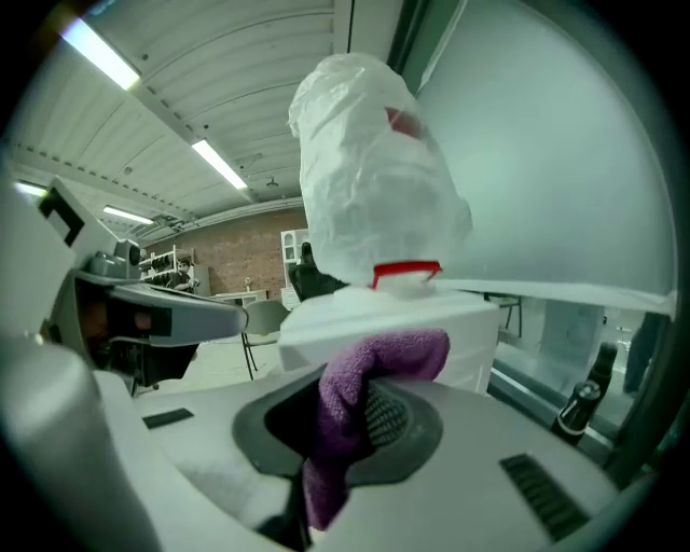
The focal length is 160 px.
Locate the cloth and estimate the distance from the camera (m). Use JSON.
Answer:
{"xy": [371, 362], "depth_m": 0.078}

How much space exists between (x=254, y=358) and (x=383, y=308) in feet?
6.853

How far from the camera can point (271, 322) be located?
1128mm

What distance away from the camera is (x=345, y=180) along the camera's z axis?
17.9 centimetres

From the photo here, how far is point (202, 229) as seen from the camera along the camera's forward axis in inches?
119.97

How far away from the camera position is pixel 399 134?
16.6cm

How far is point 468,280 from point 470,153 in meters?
0.578

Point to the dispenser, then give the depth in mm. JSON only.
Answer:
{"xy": [377, 318], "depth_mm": 171}

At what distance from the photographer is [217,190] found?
2.325m

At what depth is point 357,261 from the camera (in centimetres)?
20.5

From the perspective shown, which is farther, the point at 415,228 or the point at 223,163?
the point at 223,163

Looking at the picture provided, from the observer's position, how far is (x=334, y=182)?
0.185 metres

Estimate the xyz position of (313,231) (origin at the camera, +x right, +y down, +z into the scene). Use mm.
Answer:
(-49, -76, 237)

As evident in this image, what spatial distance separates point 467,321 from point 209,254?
447.6 cm

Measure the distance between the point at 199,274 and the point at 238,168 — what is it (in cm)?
234.1

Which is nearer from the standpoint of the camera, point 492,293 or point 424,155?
point 424,155

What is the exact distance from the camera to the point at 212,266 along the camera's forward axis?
3.146 meters

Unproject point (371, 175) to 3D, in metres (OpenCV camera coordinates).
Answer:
(0.030, -0.125, 0.171)

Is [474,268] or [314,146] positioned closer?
[314,146]
